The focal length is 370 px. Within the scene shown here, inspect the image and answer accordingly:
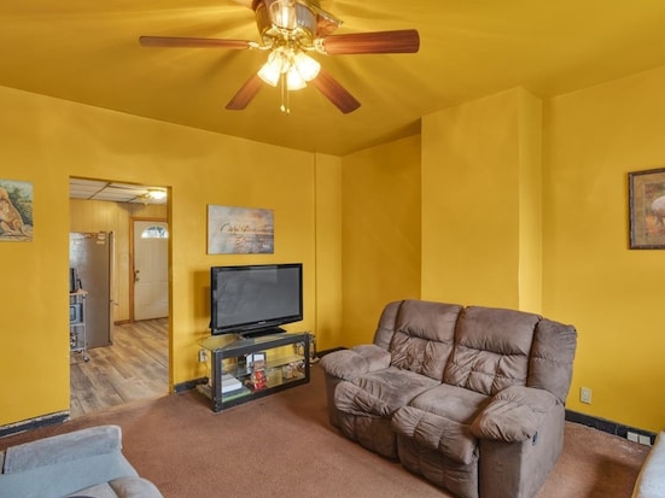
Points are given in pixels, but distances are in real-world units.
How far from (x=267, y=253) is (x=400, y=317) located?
1.87 m

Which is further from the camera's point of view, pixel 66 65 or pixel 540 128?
pixel 540 128

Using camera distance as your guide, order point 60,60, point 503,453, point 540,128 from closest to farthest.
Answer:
point 503,453, point 60,60, point 540,128

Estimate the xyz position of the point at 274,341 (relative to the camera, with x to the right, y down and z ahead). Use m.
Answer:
(-0.56, 0.92, 3.68)

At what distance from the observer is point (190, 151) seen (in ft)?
12.5

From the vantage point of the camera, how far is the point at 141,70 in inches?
102

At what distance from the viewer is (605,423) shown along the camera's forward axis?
270 centimetres

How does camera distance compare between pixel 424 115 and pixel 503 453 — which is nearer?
pixel 503 453

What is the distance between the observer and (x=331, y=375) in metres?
2.81

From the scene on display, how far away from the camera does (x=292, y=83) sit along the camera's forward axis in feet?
6.54

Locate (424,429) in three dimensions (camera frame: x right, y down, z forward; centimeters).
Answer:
(53, 103, 208)

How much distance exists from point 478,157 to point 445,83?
690 millimetres

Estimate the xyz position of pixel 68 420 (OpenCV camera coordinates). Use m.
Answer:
(-2.18, 1.42, 3.18)

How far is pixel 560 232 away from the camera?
295 cm

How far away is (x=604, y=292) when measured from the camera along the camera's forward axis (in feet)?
8.94

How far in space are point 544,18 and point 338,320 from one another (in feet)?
12.8

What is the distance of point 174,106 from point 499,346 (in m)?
3.23

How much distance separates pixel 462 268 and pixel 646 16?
2.00 metres

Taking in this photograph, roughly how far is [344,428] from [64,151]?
10.4 feet

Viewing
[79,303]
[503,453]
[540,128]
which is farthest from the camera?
[79,303]

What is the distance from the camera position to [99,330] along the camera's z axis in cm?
551

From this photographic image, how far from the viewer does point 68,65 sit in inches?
101

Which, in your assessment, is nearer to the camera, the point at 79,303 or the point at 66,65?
the point at 66,65
